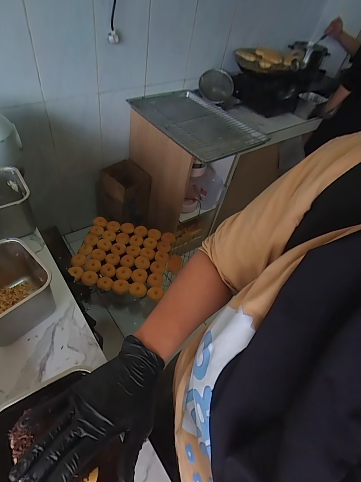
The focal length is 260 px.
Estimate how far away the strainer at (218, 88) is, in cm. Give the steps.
Endpoints: (198, 86), (234, 86)
Actual size ≈ 20.0 cm
Apparent size = 234 − 198 = 36 px
Distance from the camera = focal length × actual size / apparent size = 260 × 20.0 / 36 = 144.4 cm
